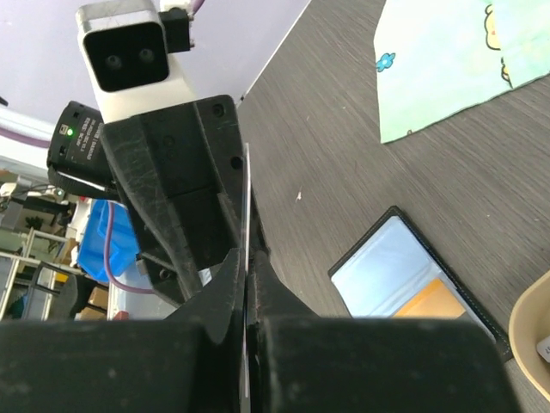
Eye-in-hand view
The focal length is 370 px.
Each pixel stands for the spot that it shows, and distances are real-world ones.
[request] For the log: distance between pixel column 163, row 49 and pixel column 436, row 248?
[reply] Around 10.5in
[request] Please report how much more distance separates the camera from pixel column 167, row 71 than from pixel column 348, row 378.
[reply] Around 7.2in
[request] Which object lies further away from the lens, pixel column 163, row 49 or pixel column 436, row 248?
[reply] Pixel column 436, row 248
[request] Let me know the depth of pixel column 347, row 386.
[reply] Around 1.2in
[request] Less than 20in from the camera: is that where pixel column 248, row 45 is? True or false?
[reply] False
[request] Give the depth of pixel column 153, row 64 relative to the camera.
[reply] Around 8.1in
